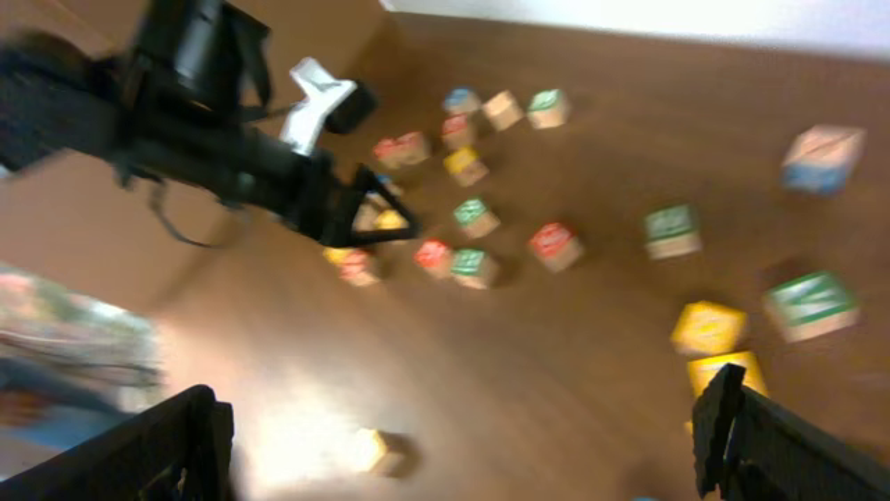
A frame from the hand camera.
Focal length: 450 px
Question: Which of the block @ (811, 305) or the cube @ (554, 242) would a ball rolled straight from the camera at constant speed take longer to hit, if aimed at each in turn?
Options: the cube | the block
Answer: the cube

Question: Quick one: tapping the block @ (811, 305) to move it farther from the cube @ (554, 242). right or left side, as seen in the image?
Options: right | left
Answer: left

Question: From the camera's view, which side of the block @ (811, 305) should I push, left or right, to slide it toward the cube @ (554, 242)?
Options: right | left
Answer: right

